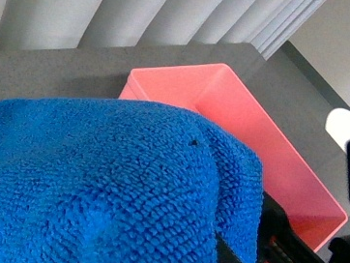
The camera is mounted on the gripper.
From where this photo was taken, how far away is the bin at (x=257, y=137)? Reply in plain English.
Estimated at 0.691 metres.
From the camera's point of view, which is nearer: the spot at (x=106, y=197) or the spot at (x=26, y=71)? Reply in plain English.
The spot at (x=106, y=197) is closer.
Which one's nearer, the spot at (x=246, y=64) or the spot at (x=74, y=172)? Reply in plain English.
The spot at (x=74, y=172) is nearer.
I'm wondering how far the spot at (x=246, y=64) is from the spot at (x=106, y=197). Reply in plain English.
1.046 metres or so.
